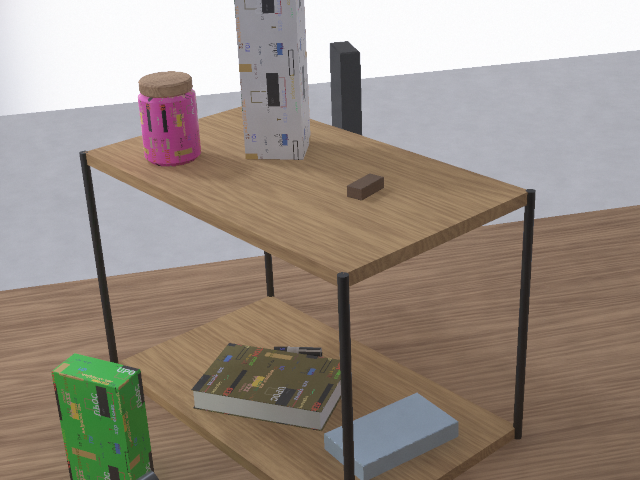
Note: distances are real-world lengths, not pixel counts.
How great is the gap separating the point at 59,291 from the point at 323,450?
62.2 cm

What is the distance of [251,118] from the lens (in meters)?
1.191

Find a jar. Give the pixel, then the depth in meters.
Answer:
(169, 118), 1.171 meters

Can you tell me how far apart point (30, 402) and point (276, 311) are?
1.230 ft

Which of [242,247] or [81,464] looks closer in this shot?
[81,464]

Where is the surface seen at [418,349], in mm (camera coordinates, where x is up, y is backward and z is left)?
(-154, -1423, -138)

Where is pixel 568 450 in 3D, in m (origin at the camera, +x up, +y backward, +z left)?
(-0.250, -1.205, -0.295)

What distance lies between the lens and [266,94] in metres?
1.176

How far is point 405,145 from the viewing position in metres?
4.613

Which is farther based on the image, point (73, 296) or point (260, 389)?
point (73, 296)

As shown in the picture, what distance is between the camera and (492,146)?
14.953 ft

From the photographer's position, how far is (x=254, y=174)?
1.169 m

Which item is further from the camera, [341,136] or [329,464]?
[341,136]

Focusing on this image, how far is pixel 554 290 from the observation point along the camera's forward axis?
1564mm

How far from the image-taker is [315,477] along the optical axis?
3.783ft

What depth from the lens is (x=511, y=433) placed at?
1.221m

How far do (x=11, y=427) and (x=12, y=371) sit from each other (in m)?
0.138

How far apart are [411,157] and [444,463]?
358mm

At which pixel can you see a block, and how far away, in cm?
[365,186], 108.7 cm
